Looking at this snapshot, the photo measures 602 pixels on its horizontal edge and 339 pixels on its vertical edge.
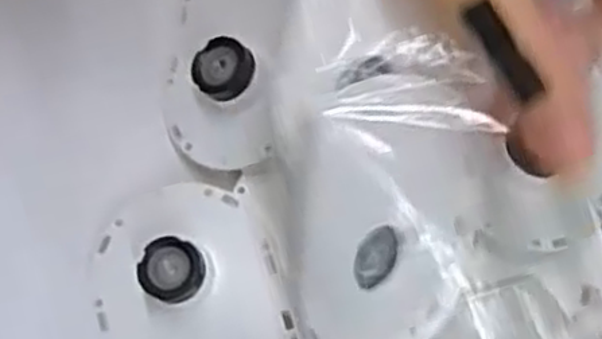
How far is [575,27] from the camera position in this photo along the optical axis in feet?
0.72

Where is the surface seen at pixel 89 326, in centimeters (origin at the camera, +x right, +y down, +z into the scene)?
(-6.5, 4.9, 29.8)

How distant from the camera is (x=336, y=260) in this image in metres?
0.24

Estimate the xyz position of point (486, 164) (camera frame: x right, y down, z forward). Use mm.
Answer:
(52, -1, 267)

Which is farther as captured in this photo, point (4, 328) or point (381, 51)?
point (4, 328)

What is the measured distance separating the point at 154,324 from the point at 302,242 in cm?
8.1

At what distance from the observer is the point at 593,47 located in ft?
0.72

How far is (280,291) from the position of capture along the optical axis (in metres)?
0.29

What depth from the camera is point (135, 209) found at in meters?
0.30

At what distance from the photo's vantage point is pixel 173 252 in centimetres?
28.5

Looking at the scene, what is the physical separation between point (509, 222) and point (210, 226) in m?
0.09

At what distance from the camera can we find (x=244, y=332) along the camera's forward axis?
290 millimetres

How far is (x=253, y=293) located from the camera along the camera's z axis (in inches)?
11.50

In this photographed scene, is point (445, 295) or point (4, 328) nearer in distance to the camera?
point (445, 295)

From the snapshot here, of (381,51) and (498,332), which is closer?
(381,51)

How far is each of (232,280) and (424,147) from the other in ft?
0.26

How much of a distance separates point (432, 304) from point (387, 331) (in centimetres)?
1.7

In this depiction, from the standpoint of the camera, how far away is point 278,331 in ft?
0.95

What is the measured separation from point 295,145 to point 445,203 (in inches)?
2.19

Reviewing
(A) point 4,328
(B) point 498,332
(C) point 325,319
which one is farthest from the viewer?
(A) point 4,328

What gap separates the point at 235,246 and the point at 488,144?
85mm

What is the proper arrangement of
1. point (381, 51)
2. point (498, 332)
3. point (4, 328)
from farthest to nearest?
point (4, 328) → point (498, 332) → point (381, 51)

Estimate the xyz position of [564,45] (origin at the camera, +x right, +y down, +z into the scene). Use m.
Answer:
(0.061, -0.029, 0.221)
